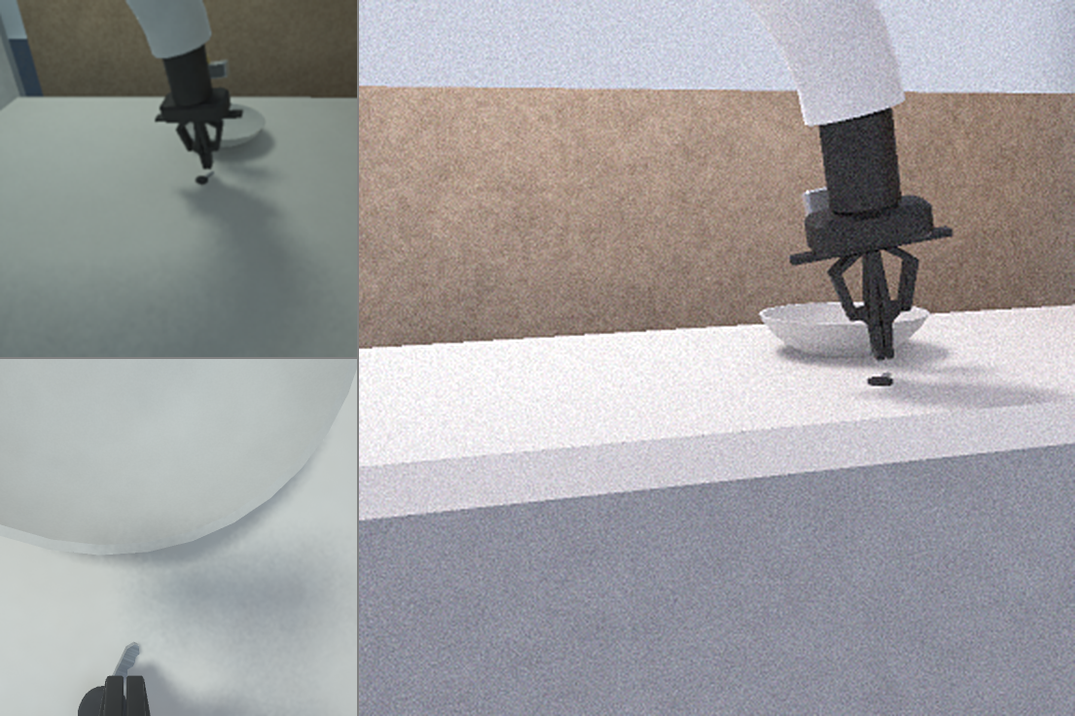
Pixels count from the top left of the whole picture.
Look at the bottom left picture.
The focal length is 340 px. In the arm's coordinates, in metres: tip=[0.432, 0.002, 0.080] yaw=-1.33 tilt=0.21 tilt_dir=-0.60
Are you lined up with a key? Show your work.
Key: at (95, 693)
Going straight down, the gripper lands at: (118, 674)
Gap right in the picture: about -0.009 m
Gap up in the picture: about -0.007 m
Picture right, in the arm's axes = (cos(yaw), sin(yaw)) = (cos(-1.33), sin(-1.33)) = (0.238, -0.971)
Picture up, in the arm's axes = (-sin(yaw), cos(yaw)) = (0.971, 0.238)
Move = gap right * picture right + gap up * picture up = -0.009 * (0.238, -0.971) + (-0.007) * (0.971, 0.238) = (-0.009, 0.007) m
Target = tip + move = (0.432, 0.002) + (-0.009, 0.007) = (0.423, 0.009) m
Length of the move = sqrt((-0.009)^2 + 0.007^2) = 0.011 m
Lined up (within 0.02 m)? 0.011 < 0.02, so yes
